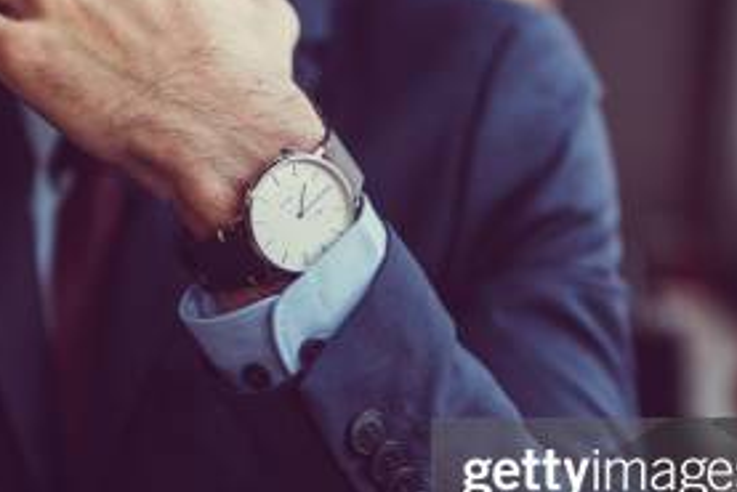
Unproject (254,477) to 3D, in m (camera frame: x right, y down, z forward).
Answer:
(-0.08, 0.16, 1.14)

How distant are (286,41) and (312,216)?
0.13 m

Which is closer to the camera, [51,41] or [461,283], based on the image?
[51,41]

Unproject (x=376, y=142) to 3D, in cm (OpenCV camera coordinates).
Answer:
(1, -7, 121)

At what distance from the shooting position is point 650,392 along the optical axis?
204 centimetres

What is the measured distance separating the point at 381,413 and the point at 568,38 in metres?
0.52

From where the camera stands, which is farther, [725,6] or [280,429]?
[725,6]

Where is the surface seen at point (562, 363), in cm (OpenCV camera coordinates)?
(12, 7, 107)

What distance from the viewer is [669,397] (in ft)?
6.71

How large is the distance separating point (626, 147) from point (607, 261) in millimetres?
5064

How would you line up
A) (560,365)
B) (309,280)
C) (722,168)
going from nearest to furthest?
(309,280), (560,365), (722,168)

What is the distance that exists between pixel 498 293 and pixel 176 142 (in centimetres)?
31

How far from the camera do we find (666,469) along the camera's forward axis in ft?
3.39

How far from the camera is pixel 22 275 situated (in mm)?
1186

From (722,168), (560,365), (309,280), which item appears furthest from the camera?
(722,168)

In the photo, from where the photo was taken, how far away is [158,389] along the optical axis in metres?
1.14

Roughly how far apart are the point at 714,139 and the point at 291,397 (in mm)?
5348

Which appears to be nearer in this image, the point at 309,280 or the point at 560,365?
the point at 309,280

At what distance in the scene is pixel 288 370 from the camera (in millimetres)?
843

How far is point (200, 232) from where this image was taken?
0.88 metres

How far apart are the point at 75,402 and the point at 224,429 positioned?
130 millimetres

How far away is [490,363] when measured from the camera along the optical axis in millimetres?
1065

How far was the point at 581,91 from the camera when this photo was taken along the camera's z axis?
1.25 m
